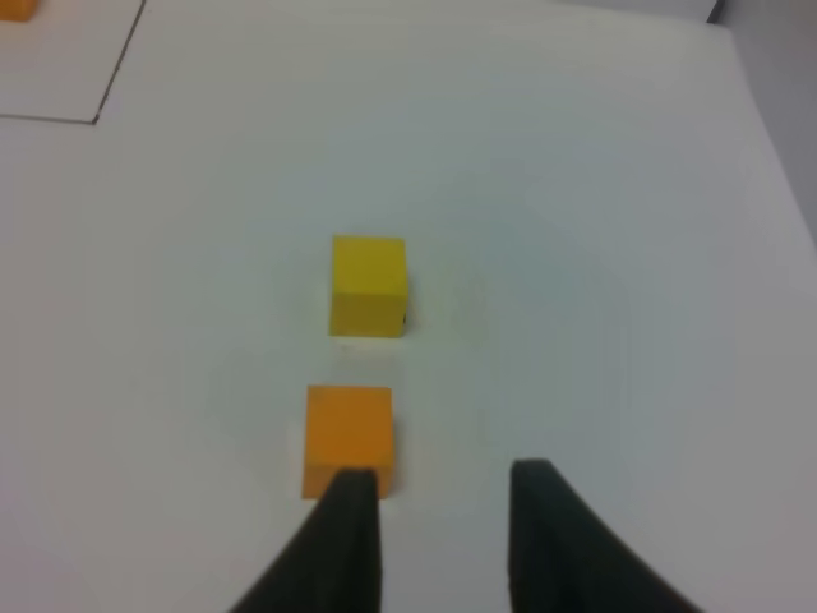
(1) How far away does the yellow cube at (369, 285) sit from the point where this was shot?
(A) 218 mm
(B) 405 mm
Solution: B
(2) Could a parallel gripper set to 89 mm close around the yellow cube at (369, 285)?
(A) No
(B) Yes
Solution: B
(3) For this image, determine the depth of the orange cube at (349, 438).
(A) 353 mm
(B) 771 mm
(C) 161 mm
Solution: A
